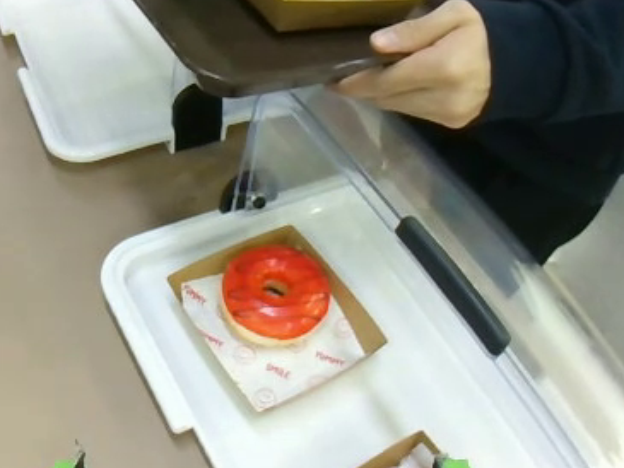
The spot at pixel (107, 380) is 0 mm above the table.
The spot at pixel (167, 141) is 18 mm above the table.
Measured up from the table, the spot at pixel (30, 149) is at 0 mm.
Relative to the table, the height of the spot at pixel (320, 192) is 20 mm.
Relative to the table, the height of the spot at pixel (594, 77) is 251 mm.
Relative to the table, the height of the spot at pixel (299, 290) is 39 mm.
